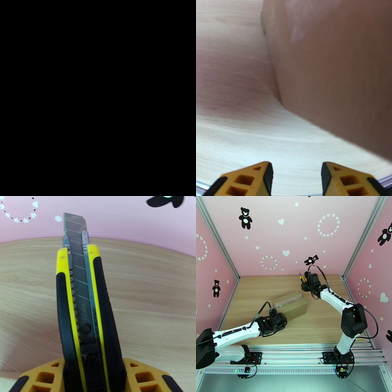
(1) Please determine whether the yellow-black utility knife at (82, 302) is closer to the camera than the surface at (34, 274).
Solution: Yes
(2) The yellow-black utility knife at (82, 302) to the surface at (123, 337), how far (centimetres)? Round it. Leave out the unit.
Solution: 21
(3) From where this photo was taken, how far away is the surface at (4, 306) (centimetres)? Round it. Leave out the unit.
Solution: 32
